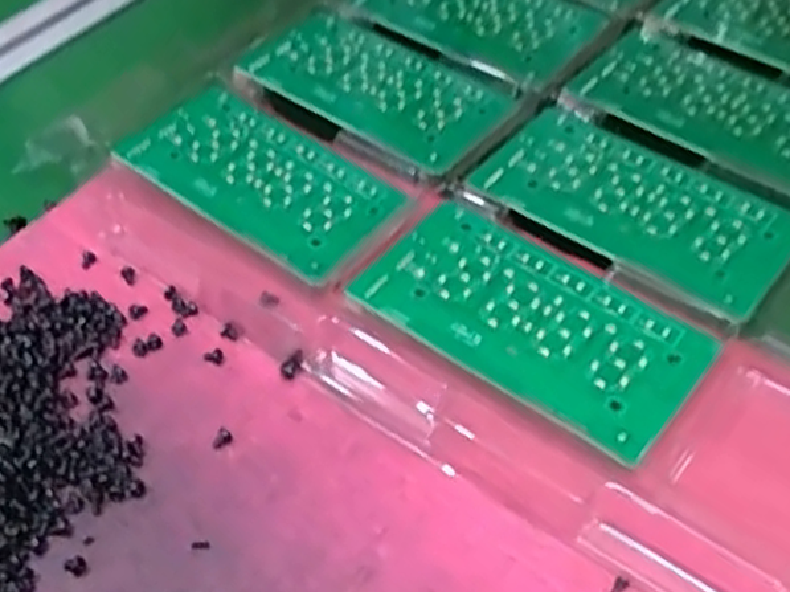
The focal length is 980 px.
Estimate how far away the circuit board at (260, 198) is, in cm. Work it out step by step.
Edge pixels: (161, 116), (364, 245)
True span ≈ 9.1 cm
Apparent span = √((364 − 161)² + (245 − 116)²) = 241 px
Distance from the camera = focal length × true span / apparent span = 980 × 9.1 / 241 = 37.0 cm
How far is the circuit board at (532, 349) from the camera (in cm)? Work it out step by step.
Edge pixels: (400, 239), (680, 408)
True span ≈ 10.6 cm
Apparent span = √((680 − 400)² + (408 − 239)²) = 327 px
Distance from the camera = focal length × true span / apparent span = 980 × 10.6 / 327 = 31.8 cm
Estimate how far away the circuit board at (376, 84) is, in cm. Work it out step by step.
Edge pixels: (267, 40), (482, 140)
True span ≈ 9.9 cm
Apparent span = √((482 − 267)² + (140 − 40)²) = 237 px
Distance from the camera = focal length × true span / apparent span = 980 × 9.9 / 237 = 40.9 cm
